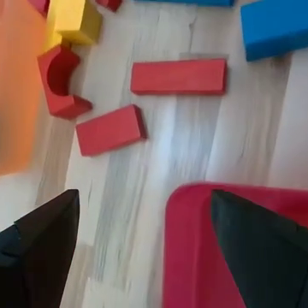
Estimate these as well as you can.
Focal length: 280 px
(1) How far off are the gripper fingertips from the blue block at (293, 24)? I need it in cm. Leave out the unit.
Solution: 15.8
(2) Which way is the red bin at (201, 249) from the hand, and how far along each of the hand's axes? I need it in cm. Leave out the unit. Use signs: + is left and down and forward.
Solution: (-5.4, 8.4, 7.9)
